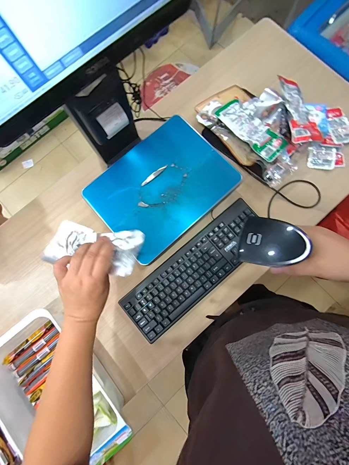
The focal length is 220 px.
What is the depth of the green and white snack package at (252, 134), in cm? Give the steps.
Endpoints: (229, 102), (283, 150)
Actual size ≈ 19.6 cm
Apparent size = √((283 - 229)² + (150 - 102)²) = 72 px
Depth = focal length × actual size / apparent size = 220 × 19.6 / 72 = 59.9 cm
